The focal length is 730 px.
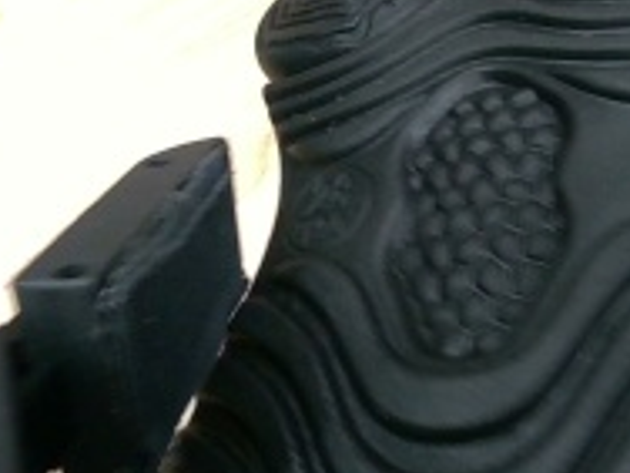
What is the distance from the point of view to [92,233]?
85mm

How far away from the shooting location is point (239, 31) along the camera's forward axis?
0.692 feet

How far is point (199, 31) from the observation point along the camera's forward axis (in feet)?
0.705

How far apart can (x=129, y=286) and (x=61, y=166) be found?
14.1 centimetres

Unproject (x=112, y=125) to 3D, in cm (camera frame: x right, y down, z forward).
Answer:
(-5.3, -3.0, 20.8)

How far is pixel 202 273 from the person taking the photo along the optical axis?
92 millimetres

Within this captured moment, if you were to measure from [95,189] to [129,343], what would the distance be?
0.427 ft

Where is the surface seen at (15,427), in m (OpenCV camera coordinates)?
(-0.024, 0.016, 0.065)

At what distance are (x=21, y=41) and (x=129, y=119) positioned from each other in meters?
0.052

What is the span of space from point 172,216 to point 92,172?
0.403ft

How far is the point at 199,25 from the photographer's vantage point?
0.709 feet

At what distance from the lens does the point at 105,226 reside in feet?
0.282

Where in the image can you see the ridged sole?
(524, 253)

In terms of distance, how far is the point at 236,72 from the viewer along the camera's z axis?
8.04 inches

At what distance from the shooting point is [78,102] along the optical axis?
0.215 metres
